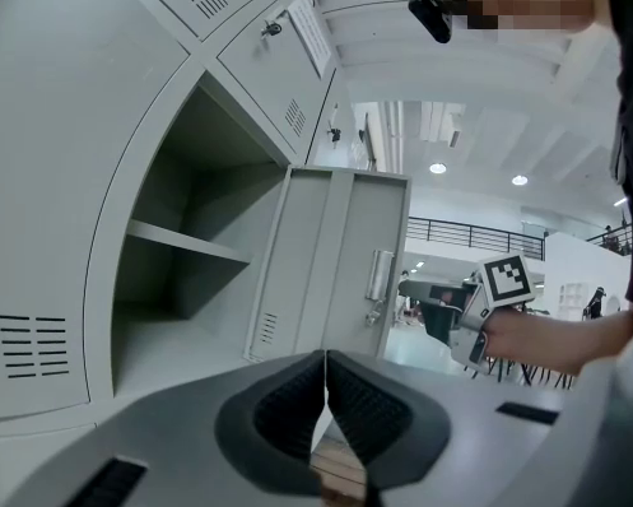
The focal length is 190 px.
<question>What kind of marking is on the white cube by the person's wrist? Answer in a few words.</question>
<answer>A black and white square marker</answer>
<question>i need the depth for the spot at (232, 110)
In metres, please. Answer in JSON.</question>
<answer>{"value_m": 0.252}</answer>
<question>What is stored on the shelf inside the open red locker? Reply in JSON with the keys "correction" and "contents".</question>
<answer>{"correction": "the open locker is grey, not red", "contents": "nothing visible, it looks empty"}</answer>
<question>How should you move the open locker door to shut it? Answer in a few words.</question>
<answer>Swing it gently on its hinges</answer>
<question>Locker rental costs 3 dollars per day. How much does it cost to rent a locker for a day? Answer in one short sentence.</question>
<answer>Renting a locker costs 3 dollars per day.</answer>
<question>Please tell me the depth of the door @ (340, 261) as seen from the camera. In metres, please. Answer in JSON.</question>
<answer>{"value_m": 0.353}</answer>
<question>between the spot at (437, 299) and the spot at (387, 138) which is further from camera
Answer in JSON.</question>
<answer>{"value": "spot at (387, 138)"}</answer>
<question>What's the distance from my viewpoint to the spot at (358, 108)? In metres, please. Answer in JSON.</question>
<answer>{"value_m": 2.220}</answer>
